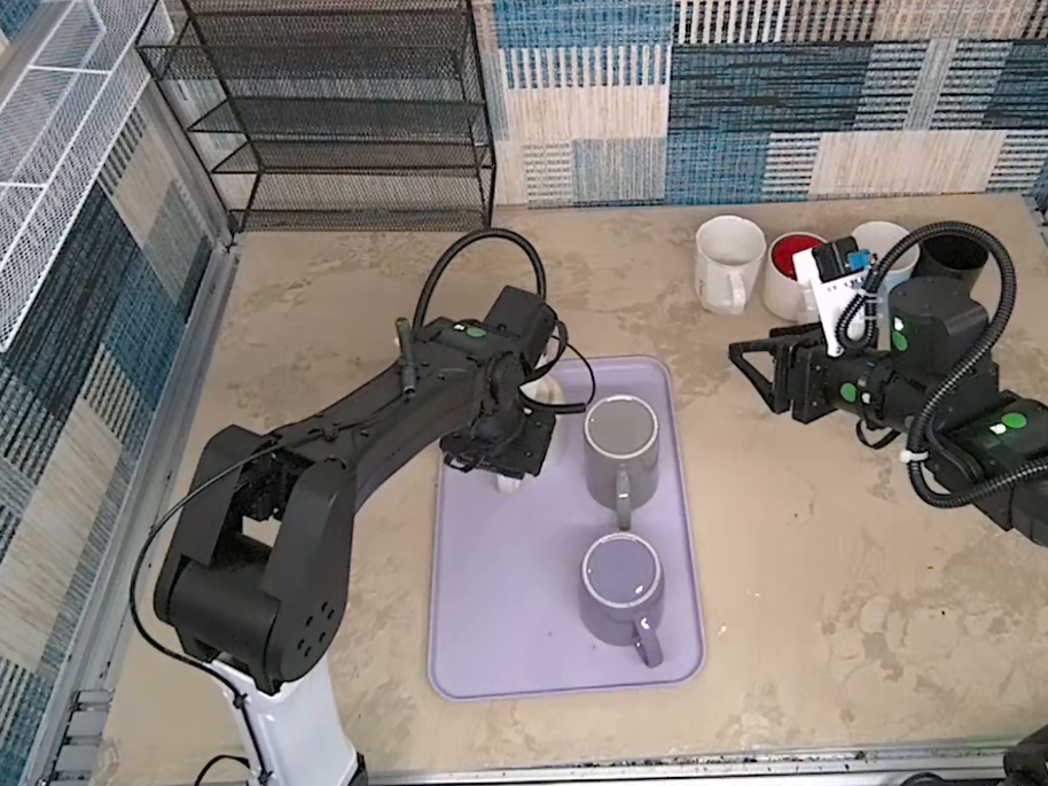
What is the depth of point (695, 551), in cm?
90.7
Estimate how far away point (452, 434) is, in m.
0.849
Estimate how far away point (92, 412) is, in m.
0.959
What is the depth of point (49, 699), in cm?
87.8
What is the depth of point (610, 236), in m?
1.204
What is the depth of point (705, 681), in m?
0.833
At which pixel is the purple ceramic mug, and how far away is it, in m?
(623, 578), 0.809 m
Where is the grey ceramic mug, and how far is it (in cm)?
(620, 429), 88.1 cm
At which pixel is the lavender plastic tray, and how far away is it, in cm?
(506, 563), 92.9 cm
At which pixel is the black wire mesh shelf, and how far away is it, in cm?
(313, 102), 112.8 cm
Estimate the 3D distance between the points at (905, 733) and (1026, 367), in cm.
47.2
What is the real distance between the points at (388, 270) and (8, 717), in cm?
62.0
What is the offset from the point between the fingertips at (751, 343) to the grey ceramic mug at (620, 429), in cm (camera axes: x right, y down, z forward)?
-12.0, 9.1, 7.7
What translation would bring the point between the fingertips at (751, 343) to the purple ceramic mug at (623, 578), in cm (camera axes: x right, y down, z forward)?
-11.9, 21.9, 0.4
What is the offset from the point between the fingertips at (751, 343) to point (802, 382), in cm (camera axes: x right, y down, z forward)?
2.5, 2.6, -9.9
